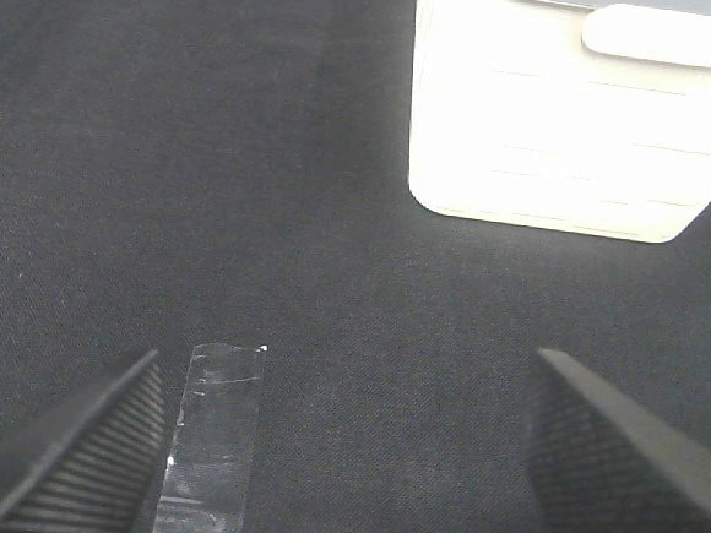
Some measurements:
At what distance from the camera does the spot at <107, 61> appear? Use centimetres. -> About 53.7 cm
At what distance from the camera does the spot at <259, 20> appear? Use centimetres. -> About 60.1 cm
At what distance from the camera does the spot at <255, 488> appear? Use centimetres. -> About 34.4 cm
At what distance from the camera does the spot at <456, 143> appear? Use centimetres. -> About 39.6 cm
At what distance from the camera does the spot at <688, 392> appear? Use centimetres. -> About 41.1 cm
